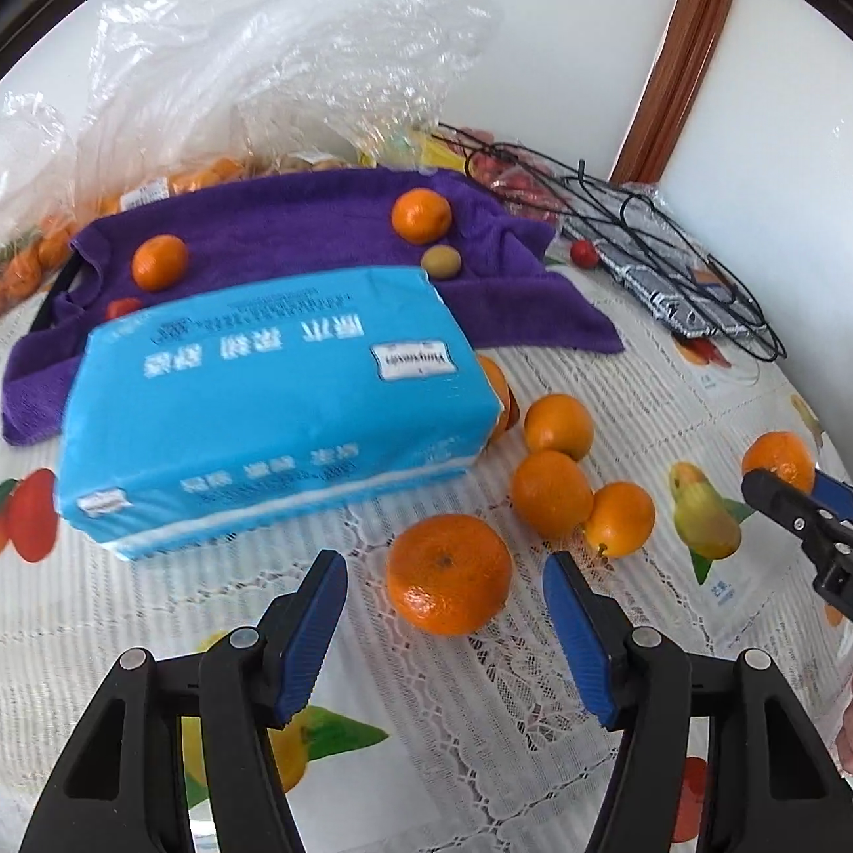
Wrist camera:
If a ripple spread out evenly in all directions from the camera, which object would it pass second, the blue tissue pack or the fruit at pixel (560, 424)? the fruit
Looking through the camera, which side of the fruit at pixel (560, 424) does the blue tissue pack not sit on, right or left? right
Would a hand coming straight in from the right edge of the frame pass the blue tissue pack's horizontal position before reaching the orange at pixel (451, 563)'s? no
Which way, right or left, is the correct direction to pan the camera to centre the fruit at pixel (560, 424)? right
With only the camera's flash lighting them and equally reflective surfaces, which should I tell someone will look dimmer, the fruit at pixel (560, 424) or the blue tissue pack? the fruit
